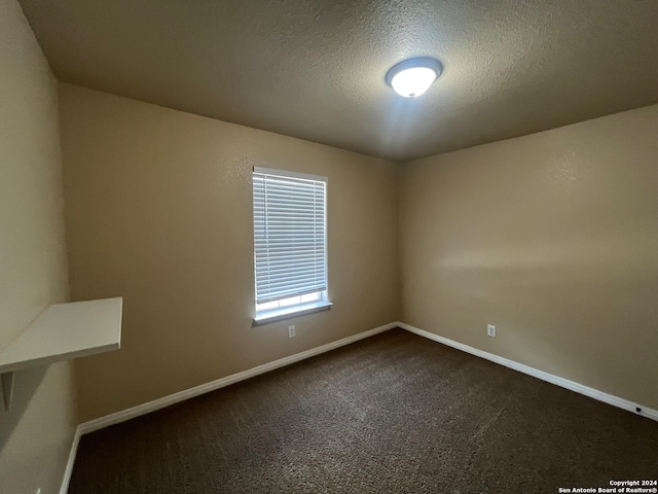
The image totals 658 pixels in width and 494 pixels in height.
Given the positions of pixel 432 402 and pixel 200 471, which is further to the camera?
pixel 432 402

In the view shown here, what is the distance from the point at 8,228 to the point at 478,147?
3.59 meters

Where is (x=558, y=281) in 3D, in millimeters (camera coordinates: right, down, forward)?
(2114, 317, 2445)

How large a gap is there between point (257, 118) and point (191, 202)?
0.90 meters

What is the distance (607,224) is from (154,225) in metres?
3.63

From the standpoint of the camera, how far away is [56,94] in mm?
1666

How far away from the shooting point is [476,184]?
2.98 m

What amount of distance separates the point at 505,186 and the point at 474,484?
253 centimetres

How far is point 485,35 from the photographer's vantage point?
1295 millimetres

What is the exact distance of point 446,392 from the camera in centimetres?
232

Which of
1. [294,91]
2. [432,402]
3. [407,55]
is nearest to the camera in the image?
[407,55]

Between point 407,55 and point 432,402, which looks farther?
point 432,402

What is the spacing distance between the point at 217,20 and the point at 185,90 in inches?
29.9

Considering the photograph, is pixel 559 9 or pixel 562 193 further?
pixel 562 193

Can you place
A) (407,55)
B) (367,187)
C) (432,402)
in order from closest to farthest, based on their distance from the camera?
(407,55) → (432,402) → (367,187)

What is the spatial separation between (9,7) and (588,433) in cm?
383

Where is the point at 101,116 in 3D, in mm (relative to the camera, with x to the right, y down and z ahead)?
(-1578, -901, 1842)

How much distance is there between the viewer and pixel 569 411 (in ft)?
6.81

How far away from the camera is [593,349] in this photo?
2.26 meters

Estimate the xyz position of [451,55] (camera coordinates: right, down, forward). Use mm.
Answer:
(663, -1035, 1436)

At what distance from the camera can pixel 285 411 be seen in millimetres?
2090

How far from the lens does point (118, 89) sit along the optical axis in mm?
1802

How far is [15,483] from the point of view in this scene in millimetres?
923
